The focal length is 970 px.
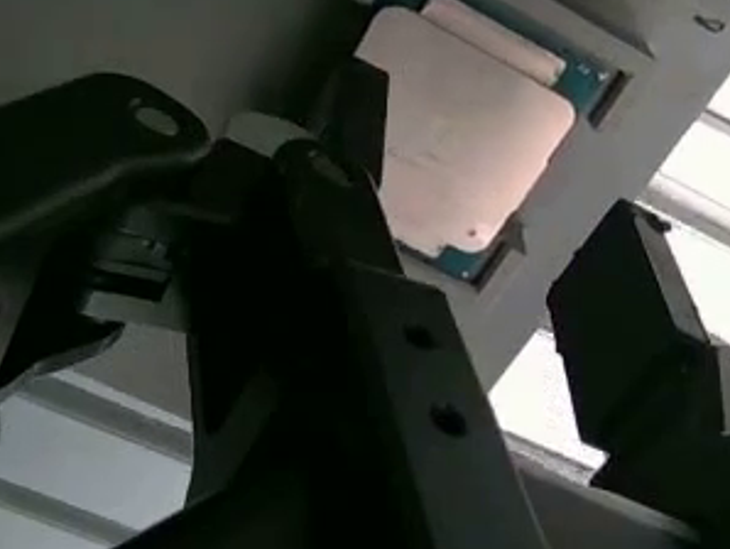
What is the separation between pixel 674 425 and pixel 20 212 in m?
0.077

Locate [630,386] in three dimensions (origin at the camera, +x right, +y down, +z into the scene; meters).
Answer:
(0.035, 0.015, 0.127)

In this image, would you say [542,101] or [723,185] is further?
[723,185]

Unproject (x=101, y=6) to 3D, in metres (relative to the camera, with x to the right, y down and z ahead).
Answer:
(-0.051, -0.052, 0.190)

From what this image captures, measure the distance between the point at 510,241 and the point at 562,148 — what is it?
0.86 inches

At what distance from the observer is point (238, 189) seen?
4.45 inches

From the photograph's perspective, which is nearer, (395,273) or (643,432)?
(395,273)

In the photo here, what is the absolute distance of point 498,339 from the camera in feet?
0.740

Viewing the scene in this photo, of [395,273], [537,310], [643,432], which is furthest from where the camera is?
[537,310]

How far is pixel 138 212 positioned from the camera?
0.338ft

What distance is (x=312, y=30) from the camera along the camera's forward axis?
0.621ft

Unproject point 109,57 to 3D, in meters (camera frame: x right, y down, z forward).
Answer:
(-0.051, -0.044, 0.196)

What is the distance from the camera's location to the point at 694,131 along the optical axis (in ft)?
0.662

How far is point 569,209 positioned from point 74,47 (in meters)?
0.107

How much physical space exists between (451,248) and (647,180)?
0.045 m

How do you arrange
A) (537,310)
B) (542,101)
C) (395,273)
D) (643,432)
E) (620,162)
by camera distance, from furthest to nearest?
(537,310) > (620,162) > (542,101) > (643,432) > (395,273)

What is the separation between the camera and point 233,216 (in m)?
0.109

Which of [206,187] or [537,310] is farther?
[537,310]

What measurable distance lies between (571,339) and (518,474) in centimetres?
7.0

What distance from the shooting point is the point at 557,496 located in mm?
86

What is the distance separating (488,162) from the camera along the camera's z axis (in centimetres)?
18.5

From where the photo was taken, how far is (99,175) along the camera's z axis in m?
0.096

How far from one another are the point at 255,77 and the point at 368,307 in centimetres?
11.8
